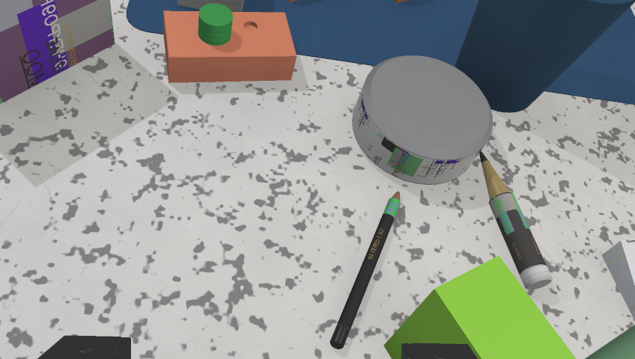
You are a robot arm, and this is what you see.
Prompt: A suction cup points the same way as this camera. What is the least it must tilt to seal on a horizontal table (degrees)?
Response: 36

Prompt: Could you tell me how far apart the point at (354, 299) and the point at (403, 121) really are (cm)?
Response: 11.0

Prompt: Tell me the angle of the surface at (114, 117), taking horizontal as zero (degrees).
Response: 0

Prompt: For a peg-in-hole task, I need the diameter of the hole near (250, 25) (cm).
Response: 0.9

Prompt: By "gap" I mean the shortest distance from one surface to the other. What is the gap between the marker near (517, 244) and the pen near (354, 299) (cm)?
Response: 5.7

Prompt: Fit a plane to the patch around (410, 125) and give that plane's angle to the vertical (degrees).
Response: 90

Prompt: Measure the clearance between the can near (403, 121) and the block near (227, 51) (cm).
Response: 4.7

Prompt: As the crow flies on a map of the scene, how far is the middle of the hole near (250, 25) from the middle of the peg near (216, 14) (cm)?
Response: 2.6

